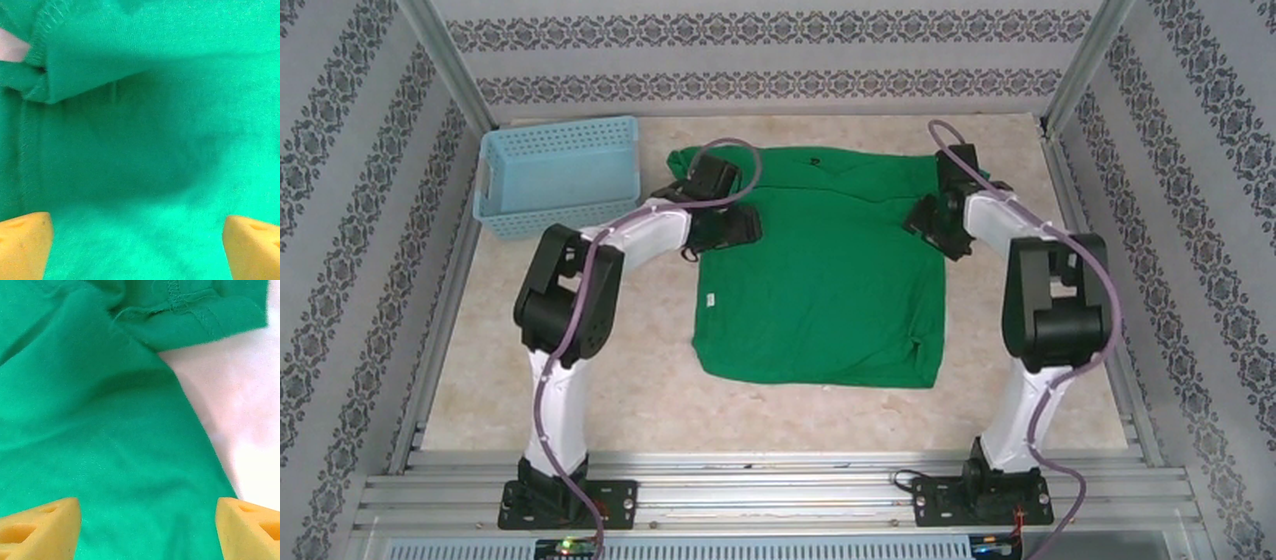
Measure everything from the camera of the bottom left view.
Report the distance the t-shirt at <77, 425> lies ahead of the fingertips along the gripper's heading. 0.050 m.
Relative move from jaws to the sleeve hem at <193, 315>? Right: 0.022 m / up: 0.071 m / forward: 0.054 m.
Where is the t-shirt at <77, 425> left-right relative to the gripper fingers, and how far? Left: 0.041 m.
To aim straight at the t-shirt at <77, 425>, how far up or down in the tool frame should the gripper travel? Up: 0.013 m.
